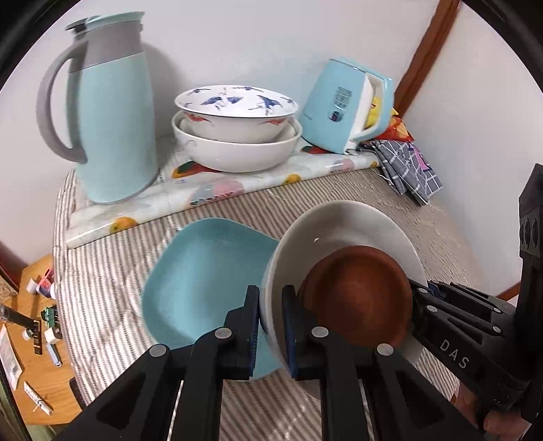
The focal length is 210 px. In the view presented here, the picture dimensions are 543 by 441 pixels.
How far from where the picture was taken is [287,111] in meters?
0.302

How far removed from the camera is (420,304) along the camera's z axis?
0.323 ft

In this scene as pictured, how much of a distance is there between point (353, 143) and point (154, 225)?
1.307 ft

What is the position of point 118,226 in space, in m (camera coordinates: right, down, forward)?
(-0.181, 0.004, 0.204)

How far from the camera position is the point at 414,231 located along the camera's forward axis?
0.378 meters

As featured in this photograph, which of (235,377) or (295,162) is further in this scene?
(295,162)

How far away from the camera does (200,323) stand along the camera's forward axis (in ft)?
0.582

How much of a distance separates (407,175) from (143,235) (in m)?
0.514

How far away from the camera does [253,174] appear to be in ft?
0.999

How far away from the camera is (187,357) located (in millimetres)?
64

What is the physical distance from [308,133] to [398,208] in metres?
0.253

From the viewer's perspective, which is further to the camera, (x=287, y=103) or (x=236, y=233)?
(x=287, y=103)

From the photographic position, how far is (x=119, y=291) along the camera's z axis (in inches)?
6.99

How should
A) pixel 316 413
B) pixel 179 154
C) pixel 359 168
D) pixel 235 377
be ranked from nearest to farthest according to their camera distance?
pixel 235 377 → pixel 316 413 → pixel 179 154 → pixel 359 168

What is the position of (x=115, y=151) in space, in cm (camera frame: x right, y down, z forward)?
(-17.8, -8.3, 18.7)

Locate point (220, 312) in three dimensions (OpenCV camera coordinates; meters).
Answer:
(-0.050, 0.089, 0.190)

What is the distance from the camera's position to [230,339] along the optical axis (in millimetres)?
69

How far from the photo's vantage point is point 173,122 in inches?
9.95

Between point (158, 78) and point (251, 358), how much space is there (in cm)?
38.1

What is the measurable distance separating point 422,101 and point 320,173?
2.092 feet

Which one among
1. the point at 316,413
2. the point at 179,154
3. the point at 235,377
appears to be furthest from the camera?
the point at 179,154

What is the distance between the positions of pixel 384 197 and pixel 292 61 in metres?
0.349
